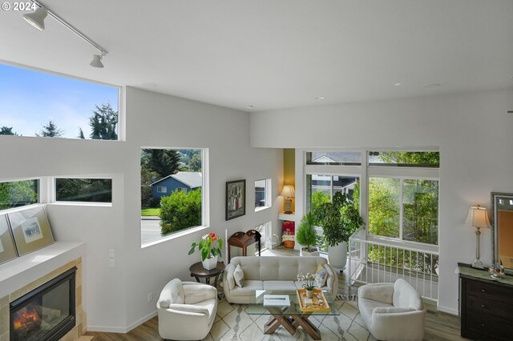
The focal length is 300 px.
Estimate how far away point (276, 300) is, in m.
4.145
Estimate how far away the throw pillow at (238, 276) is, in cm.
486.3
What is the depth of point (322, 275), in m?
4.859
